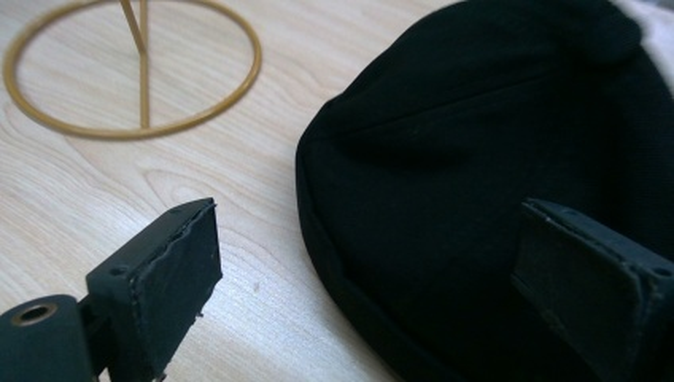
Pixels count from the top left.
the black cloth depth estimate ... 14cm
